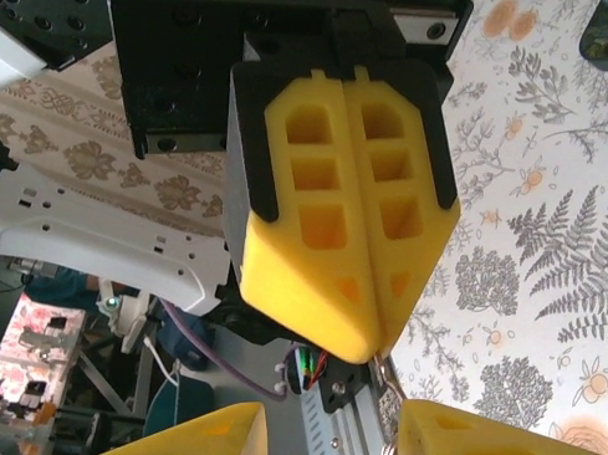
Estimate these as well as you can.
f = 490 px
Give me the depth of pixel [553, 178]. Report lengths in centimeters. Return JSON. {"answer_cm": 33.9}
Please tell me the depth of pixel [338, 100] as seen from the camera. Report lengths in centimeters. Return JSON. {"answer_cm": 11.2}
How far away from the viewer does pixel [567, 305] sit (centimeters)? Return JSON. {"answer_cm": 29.7}
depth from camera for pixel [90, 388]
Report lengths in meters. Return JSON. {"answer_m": 3.550}
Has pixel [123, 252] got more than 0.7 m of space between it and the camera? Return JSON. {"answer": false}
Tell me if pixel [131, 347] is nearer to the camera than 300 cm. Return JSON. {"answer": true}
